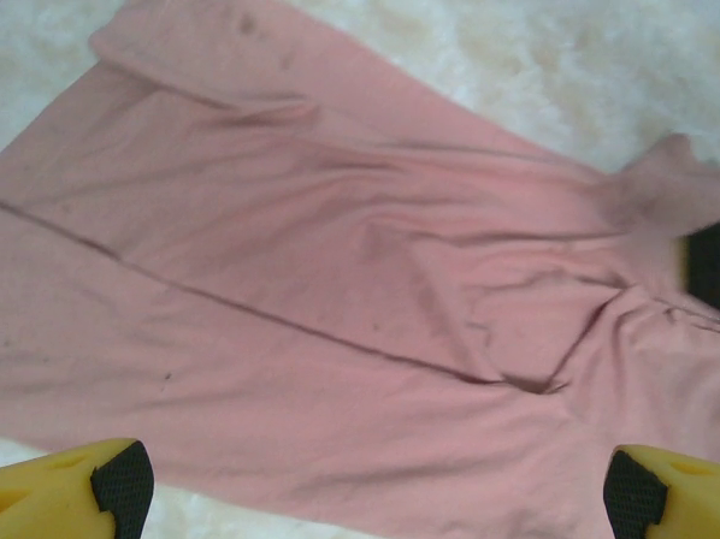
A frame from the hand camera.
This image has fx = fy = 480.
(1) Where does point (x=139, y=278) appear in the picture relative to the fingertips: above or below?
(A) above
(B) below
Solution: (A) above
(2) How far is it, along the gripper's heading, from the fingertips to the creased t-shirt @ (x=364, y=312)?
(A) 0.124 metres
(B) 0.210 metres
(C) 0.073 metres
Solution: (B) 0.210 metres
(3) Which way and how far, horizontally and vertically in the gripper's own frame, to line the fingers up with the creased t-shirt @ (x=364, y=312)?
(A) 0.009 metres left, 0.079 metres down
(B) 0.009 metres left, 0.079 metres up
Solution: (A) 0.009 metres left, 0.079 metres down
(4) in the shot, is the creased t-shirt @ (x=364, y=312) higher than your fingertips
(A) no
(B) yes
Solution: (B) yes
